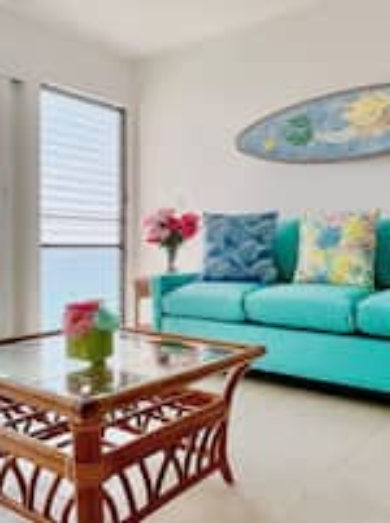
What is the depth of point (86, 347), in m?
1.510
